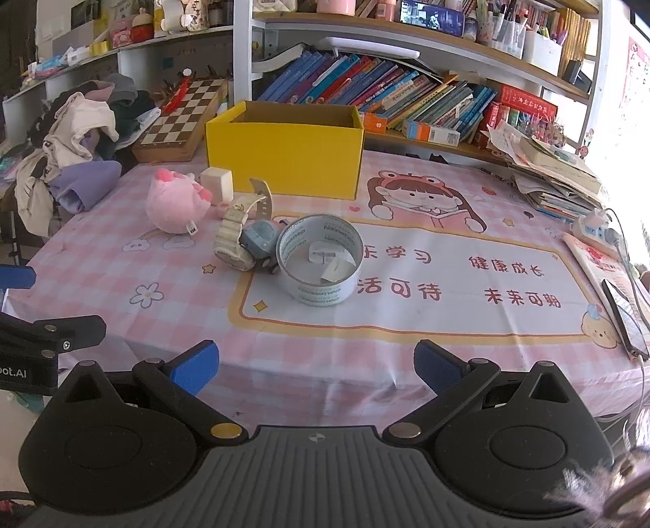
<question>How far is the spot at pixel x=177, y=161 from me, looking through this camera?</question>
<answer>roughly 22.7 in</answer>
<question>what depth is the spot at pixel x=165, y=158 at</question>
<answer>roughly 22.5 in</answer>
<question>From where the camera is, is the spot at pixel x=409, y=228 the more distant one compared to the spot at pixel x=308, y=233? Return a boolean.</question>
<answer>true</answer>
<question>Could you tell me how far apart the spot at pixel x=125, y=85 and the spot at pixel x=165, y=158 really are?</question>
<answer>roughly 11.2 in</answer>
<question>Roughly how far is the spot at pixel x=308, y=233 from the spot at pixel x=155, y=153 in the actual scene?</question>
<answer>roughly 18.4 in</answer>
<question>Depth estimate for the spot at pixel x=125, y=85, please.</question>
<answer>roughly 22.0 in</answer>
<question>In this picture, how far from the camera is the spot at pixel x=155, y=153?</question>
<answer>roughly 22.0 in</answer>
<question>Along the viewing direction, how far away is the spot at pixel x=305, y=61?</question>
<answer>roughly 24.9 in</answer>
